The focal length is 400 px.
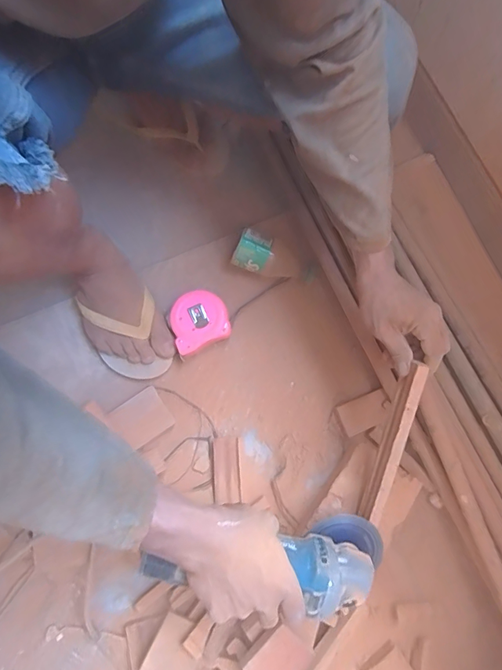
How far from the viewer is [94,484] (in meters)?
0.322

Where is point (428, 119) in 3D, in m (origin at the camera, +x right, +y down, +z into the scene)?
(0.286, -0.346, 0.635)

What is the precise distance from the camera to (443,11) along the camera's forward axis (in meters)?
0.527

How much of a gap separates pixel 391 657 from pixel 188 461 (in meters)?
0.369

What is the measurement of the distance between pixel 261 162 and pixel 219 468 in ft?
1.563

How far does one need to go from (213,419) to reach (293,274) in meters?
0.251

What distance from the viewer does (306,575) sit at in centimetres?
39.4

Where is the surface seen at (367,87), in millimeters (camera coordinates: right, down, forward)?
(103, -217, 351)

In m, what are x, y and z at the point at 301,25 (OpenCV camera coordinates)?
(0.041, -0.244, 0.319)

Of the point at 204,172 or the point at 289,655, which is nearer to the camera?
the point at 289,655

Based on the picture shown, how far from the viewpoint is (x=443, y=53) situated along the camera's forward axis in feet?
1.819

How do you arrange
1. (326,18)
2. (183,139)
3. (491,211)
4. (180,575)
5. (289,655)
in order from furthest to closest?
(183,139)
(491,211)
(289,655)
(180,575)
(326,18)

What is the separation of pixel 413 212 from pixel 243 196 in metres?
0.290

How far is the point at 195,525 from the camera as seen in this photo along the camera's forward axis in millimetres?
351

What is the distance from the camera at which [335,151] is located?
15.01 inches

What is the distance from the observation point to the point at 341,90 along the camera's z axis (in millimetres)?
350

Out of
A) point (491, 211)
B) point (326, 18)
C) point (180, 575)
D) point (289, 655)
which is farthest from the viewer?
point (491, 211)

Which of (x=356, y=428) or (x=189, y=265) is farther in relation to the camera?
(x=189, y=265)

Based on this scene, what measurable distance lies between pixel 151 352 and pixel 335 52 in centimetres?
42.9

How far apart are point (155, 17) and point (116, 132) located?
285 millimetres

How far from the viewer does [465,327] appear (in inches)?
22.96

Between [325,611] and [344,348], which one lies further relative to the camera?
[344,348]

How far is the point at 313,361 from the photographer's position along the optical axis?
1.981ft
